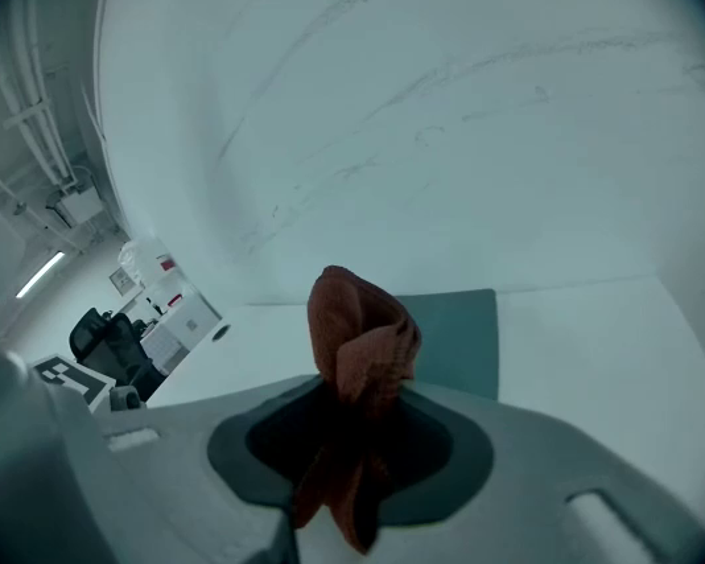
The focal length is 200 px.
Depth estimate for the bunched red cloth @ (357, 324), please.
111 millimetres
Is the distance from the camera to the spot at pixel (269, 301) smaller than the distance from the camera to the spot at pixel (273, 209)?
no
What is the distance between the camera and the spot at pixel (222, 275)?
595 millimetres
Estimate the distance from the camera to the spot at pixel (275, 208).
281 millimetres
